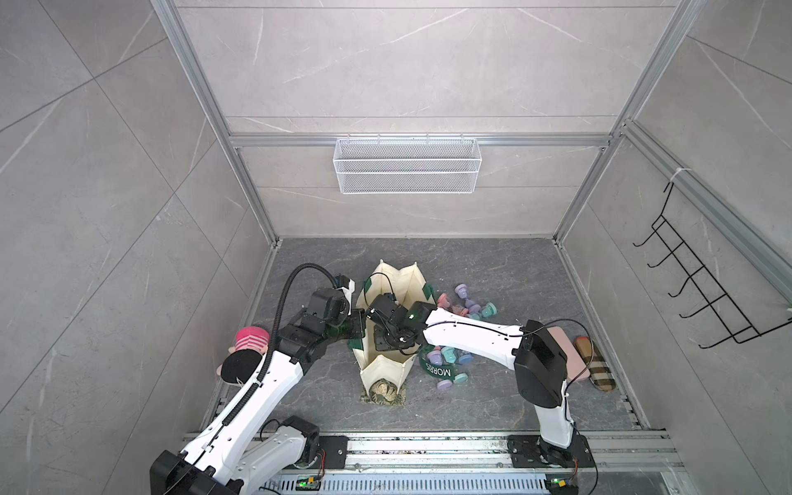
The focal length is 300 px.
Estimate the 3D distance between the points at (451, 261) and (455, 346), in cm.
61.5
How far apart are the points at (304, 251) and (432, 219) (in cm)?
52.5
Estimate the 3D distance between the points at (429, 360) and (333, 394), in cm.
28.8
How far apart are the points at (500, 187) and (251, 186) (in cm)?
88.9
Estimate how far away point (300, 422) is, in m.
0.680
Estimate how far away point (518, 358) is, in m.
0.476
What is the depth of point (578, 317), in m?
1.002
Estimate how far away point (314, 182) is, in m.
1.067
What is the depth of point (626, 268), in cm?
92.9
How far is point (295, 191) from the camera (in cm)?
110.1
